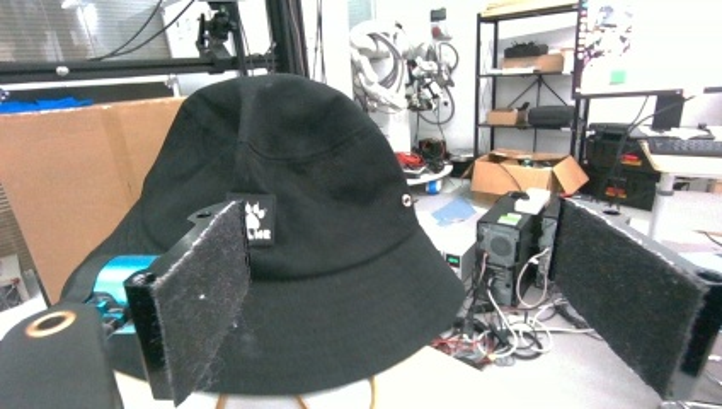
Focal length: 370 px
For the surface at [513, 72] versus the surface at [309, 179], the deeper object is the surface at [513, 72].
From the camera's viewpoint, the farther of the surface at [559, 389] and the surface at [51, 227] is the surface at [51, 227].
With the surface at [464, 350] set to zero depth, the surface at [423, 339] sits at -1.04 m.
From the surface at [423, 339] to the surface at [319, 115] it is 0.17 m.
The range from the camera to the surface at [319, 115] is 0.26 m.
